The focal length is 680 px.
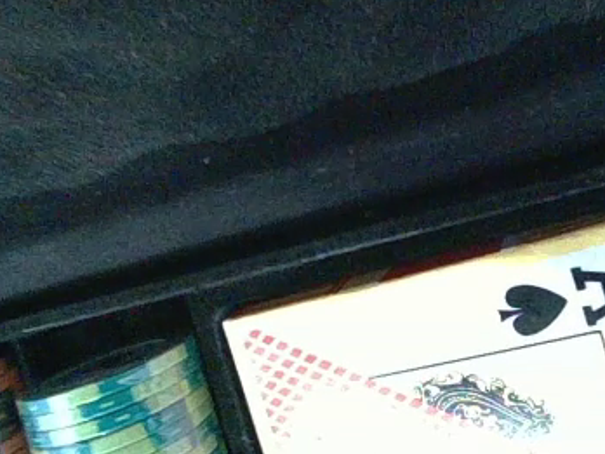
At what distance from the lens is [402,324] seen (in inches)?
5.18

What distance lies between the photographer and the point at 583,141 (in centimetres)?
12.1

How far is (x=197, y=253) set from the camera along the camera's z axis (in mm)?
138

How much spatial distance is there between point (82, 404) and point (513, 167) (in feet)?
0.31

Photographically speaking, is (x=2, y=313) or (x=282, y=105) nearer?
(x=282, y=105)

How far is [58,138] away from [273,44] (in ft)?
0.13

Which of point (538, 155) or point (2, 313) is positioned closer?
point (538, 155)

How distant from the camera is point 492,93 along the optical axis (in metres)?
0.12

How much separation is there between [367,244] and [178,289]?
3.9 centimetres

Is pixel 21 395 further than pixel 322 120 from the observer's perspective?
Yes

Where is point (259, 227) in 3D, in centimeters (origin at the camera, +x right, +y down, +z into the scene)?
(-0.8, 0.0, 13.4)

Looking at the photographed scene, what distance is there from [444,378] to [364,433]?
0.02m

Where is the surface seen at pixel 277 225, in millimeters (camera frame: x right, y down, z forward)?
(-5, 0, 134)

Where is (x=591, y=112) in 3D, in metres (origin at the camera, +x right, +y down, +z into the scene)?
(0.051, -0.020, 0.119)

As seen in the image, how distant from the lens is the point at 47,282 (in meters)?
0.14

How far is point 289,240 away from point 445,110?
4.0 cm

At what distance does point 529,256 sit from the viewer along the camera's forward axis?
125mm

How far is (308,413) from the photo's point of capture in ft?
0.45

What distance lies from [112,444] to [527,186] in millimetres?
93

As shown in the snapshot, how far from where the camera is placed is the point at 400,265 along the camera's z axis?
0.13 m

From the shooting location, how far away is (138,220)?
0.431ft
